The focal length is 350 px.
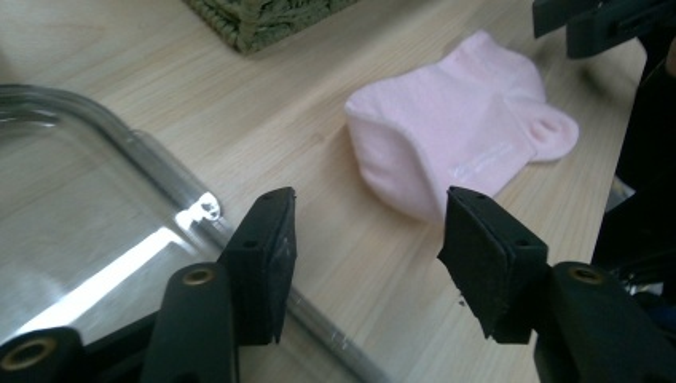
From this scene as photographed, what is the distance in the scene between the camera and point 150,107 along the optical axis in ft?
0.420

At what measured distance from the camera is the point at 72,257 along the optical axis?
100mm

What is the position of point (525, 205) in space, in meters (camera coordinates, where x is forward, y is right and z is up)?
(0.190, 0.103, -0.007)

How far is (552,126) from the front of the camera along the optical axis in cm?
21.2

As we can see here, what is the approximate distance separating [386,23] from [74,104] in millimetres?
163

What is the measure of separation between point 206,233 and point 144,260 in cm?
2.0

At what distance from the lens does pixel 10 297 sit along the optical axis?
0.092 meters

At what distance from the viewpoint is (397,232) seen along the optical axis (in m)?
0.150

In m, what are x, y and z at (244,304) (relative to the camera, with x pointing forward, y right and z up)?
(0.068, -0.019, -0.022)

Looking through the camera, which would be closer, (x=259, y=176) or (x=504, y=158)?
(x=259, y=176)

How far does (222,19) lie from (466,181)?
13.2 centimetres

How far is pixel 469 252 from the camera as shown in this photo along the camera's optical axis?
3.32 inches

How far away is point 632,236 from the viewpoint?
1.247ft

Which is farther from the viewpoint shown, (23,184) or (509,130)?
(509,130)

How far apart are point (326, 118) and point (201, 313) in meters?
0.117

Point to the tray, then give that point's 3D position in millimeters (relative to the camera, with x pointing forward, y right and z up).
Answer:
(150, 160), at (120, -65, 11)

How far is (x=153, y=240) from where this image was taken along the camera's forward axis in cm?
11.0

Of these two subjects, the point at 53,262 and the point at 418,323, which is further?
the point at 418,323
